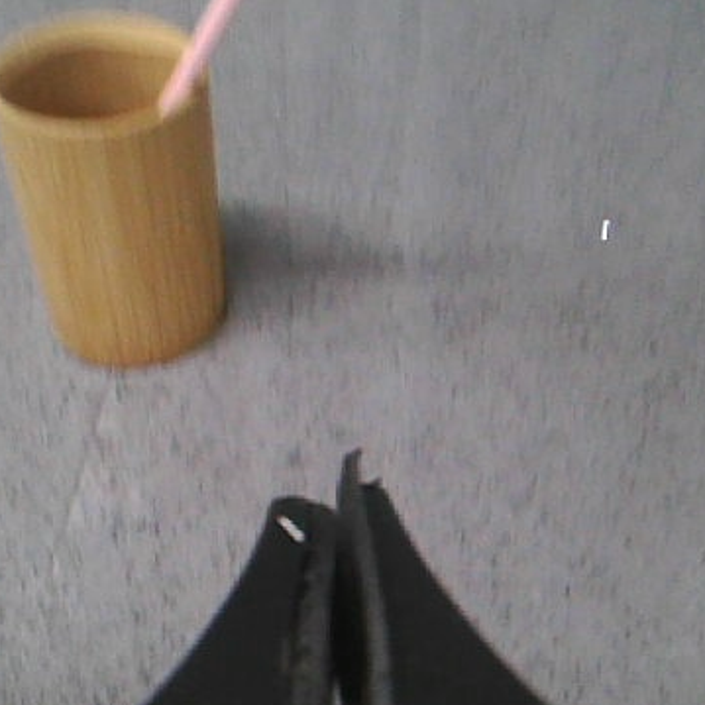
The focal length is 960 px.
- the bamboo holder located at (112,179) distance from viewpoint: 34 centimetres
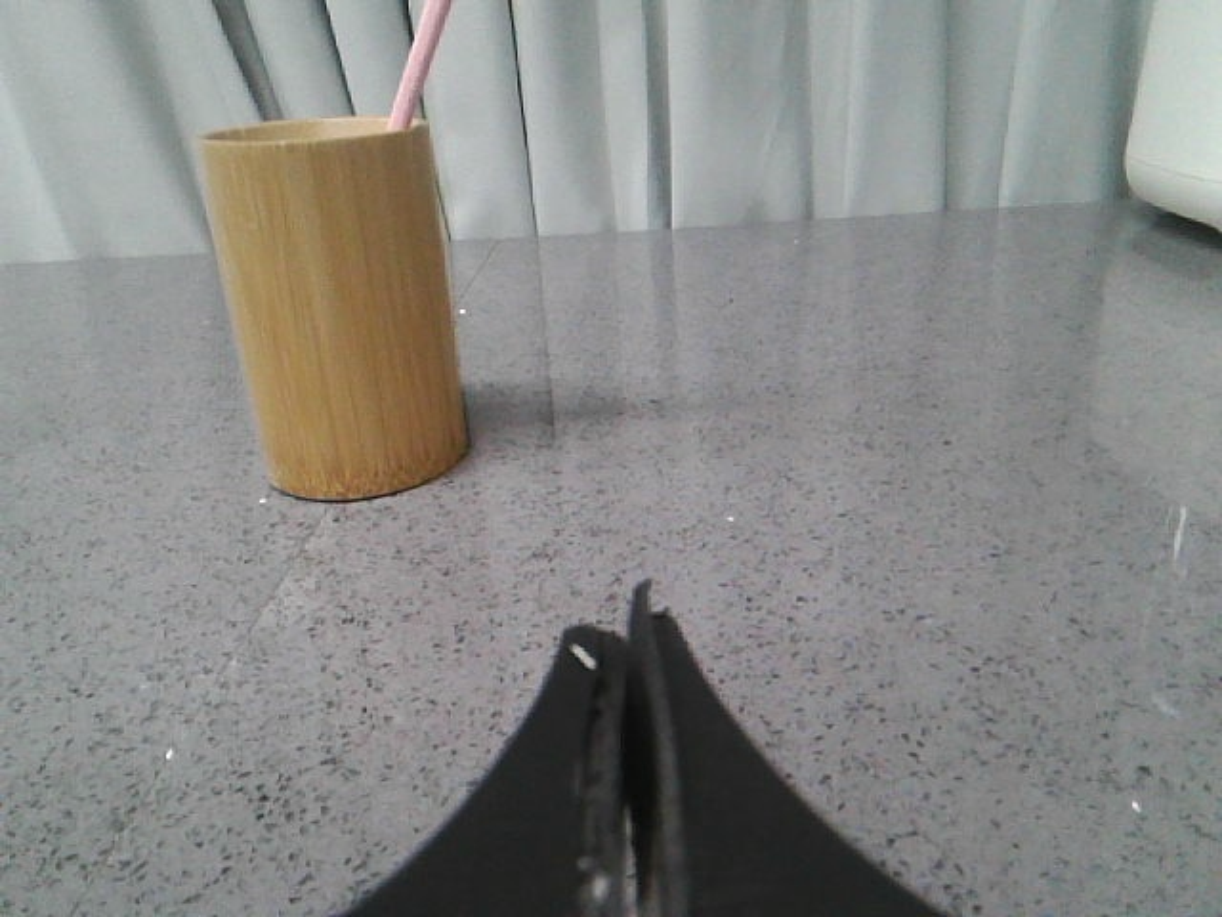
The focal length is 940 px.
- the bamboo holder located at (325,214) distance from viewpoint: 31 centimetres
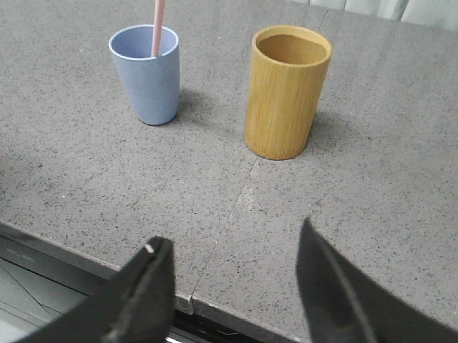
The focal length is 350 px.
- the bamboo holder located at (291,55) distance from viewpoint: 40 centimetres
